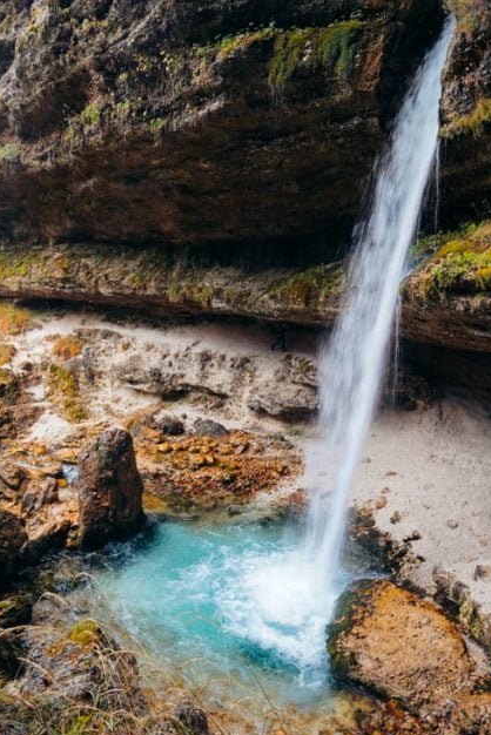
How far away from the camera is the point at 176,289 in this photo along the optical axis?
11004 millimetres

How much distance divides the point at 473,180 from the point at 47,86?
8.35 m

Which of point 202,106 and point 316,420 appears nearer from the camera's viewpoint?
point 202,106

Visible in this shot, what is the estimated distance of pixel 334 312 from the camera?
9163 mm

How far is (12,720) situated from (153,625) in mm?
4056

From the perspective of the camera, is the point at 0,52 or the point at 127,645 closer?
the point at 127,645

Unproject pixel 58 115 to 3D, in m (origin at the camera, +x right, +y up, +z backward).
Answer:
(-4.14, 5.60, -9.83)

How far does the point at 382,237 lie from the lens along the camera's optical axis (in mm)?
8226

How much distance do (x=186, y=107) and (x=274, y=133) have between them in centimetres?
158

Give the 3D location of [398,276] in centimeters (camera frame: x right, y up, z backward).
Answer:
(231, 146, -774)

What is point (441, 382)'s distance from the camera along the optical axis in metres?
9.76

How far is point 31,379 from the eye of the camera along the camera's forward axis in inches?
454

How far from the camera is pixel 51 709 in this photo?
9.64 ft

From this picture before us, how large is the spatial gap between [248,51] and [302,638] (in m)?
8.08

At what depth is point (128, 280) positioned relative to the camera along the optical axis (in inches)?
453

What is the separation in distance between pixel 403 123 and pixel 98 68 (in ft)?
18.8

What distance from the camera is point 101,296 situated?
12.2 meters

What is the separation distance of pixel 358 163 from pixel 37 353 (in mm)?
8931

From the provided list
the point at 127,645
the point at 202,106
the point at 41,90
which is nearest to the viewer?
the point at 127,645

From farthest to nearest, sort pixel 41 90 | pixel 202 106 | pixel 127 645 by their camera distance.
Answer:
pixel 41 90, pixel 202 106, pixel 127 645

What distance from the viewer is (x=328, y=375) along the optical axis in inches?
397

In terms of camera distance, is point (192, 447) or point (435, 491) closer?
point (435, 491)

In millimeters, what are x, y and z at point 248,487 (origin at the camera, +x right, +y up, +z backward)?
(-6, -2104, -9426)
